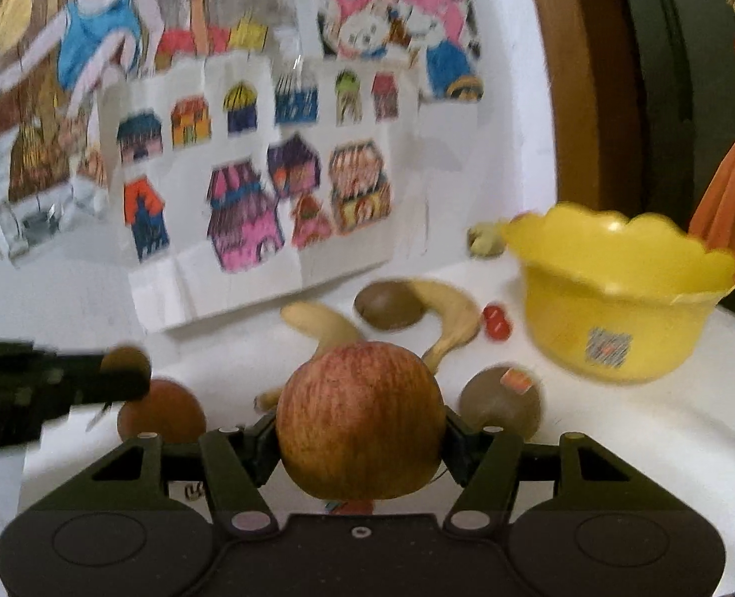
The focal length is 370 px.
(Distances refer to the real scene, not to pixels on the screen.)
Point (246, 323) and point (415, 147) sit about 30.1 cm from each other.
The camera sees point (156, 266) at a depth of 33.5 cm.
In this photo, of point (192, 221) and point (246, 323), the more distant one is point (246, 323).
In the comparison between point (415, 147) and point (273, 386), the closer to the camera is point (273, 386).
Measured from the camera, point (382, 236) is 46.1 cm away.
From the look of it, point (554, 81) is 44.7 cm from the camera.
